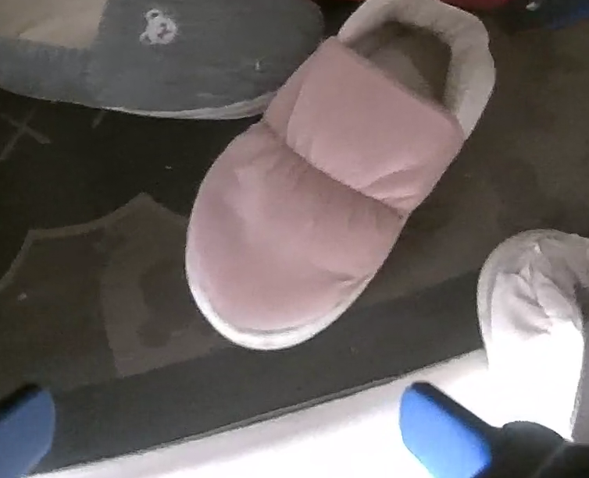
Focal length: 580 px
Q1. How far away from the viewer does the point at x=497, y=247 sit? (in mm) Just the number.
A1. 340

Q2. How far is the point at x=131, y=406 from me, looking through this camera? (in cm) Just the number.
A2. 32.8

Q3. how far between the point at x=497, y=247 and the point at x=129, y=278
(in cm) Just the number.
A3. 22.8

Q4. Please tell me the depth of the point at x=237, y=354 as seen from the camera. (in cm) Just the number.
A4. 33.8

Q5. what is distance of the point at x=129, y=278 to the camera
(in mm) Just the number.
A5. 356

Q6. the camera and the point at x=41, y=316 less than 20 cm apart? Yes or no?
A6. No.

